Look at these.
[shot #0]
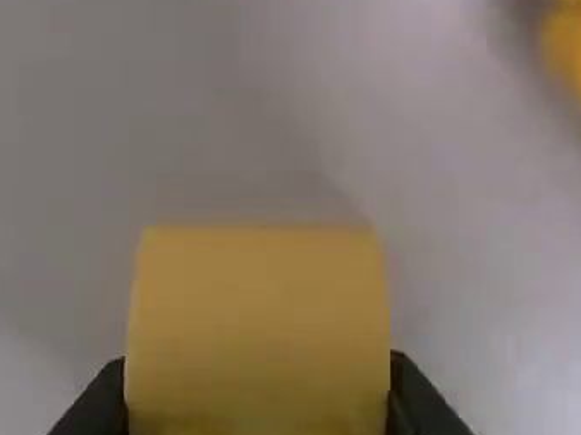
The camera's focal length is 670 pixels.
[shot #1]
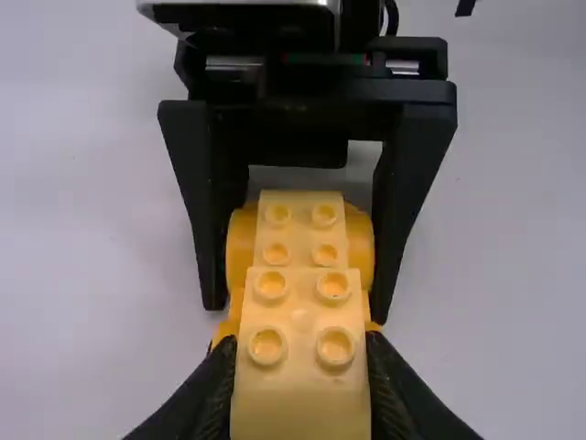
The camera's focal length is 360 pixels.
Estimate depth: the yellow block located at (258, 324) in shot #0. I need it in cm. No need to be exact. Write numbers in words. eight centimetres
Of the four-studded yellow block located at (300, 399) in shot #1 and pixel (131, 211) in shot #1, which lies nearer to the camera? the four-studded yellow block located at (300, 399) in shot #1
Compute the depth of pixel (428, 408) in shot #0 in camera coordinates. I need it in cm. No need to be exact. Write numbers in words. eight centimetres
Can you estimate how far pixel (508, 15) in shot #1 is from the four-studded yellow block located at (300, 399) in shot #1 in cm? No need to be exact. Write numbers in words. thirty-nine centimetres
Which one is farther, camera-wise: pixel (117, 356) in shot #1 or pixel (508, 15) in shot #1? pixel (508, 15) in shot #1
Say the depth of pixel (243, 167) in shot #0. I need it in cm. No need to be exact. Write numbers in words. nine centimetres
